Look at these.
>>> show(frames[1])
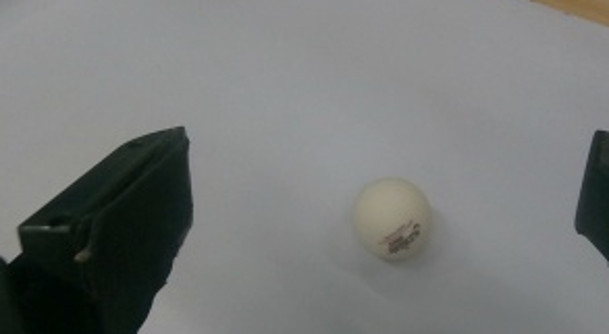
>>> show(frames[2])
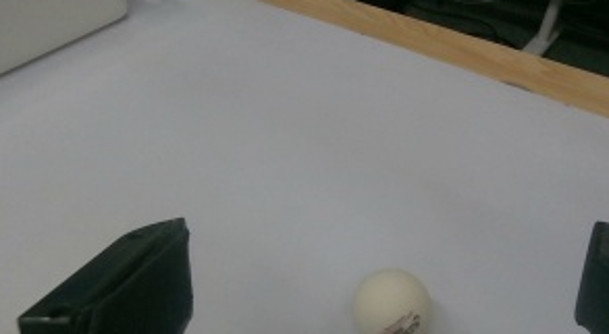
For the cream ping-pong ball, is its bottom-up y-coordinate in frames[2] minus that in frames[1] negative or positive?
Negative.

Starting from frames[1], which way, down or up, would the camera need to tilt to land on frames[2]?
Up.

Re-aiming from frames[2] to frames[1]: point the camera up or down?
Down.

